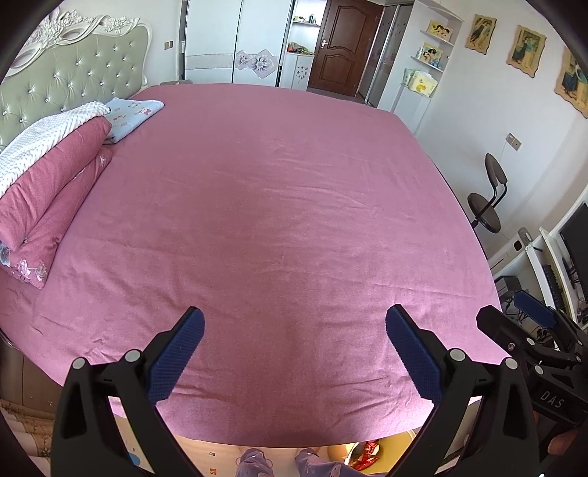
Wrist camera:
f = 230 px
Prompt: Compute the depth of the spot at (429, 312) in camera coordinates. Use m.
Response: 0.524 metres.

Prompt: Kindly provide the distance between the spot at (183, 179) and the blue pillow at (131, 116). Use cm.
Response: 71.2 centimetres.

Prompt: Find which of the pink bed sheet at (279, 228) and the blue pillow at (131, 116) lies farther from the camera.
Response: The blue pillow.

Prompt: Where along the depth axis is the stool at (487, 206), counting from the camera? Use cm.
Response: 113.2 centimetres.

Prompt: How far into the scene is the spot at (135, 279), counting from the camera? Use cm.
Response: 45.8 centimetres.

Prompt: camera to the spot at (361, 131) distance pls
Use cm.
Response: 111.2 centimetres.

